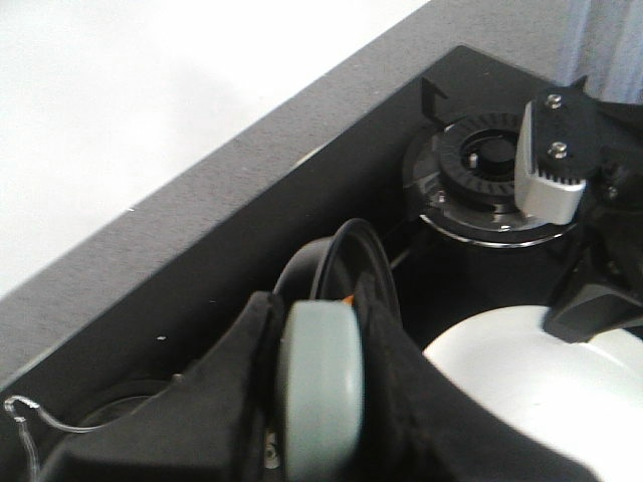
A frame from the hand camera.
**If you stretched a string from the point at (533, 16) straight to the point at (137, 213), how long would it be? Answer in centimeters.**
56.5

**If you stretched a string from the point at (302, 435) straight to the point at (617, 458), how long would it be? Answer in centimeters.**
28.4

**If you stretched a string from the point at (120, 341) straight to the point at (77, 151), how long would it be? Answer in centimeters.**
19.0

**From this vantage point, how far off is the point at (137, 213)? Answer in centimeters.**
56.3

**Say the depth of the point at (302, 435). Answer in centimeters.**
8.4

**the depth at the point at (617, 458)? Answer in centimeters.**
28.5

**i need the depth for the point at (120, 341)
Answer in centimeters.**
46.2

